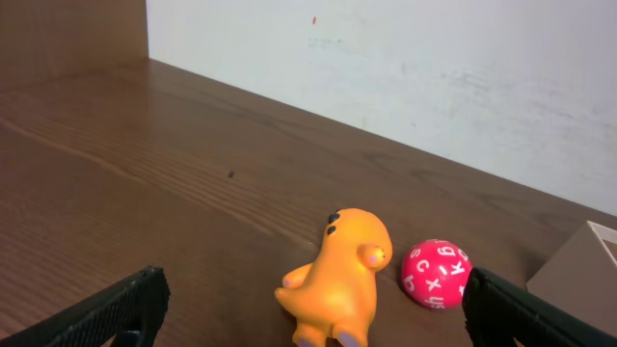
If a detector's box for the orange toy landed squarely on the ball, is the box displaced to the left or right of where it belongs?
Right.
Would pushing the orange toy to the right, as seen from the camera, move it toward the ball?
Yes.
